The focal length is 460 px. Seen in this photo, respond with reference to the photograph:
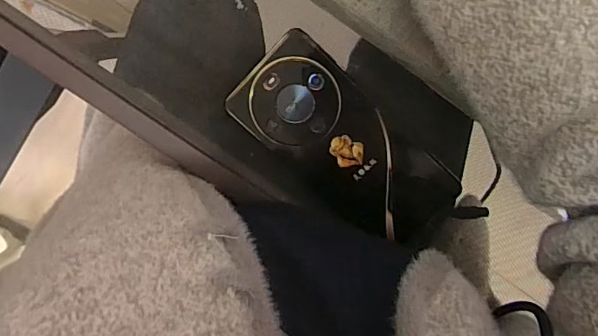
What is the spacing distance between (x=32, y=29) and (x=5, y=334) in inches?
8.18

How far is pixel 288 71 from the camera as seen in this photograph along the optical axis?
30.1 cm

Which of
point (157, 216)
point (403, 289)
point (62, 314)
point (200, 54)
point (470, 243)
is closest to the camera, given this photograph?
point (62, 314)

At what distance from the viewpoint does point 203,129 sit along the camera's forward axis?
0.330m

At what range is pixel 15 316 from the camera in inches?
8.51

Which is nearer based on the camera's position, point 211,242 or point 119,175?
point 211,242

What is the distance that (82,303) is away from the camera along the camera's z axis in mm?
229

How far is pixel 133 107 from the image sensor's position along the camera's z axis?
0.322 m

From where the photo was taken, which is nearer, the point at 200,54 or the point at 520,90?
the point at 520,90

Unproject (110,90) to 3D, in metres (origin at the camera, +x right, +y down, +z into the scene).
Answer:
(-0.131, -0.055, 0.317)

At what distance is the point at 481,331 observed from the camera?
25.5cm

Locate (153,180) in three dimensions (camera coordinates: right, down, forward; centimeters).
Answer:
(-9.8, 0.7, 31.6)

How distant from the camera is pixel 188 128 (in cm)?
33.1

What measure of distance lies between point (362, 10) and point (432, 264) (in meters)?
0.167

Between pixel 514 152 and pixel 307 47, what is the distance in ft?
0.484

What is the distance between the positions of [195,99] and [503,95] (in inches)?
7.90

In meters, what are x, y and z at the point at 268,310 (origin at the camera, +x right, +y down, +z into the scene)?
(-0.016, 0.073, 0.247)

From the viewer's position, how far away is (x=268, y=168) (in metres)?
0.334

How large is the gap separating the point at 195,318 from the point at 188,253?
0.041 meters

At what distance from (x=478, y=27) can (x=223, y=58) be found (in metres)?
0.165

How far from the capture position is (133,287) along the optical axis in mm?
244

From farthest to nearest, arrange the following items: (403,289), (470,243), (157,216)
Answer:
(470,243) → (157,216) → (403,289)
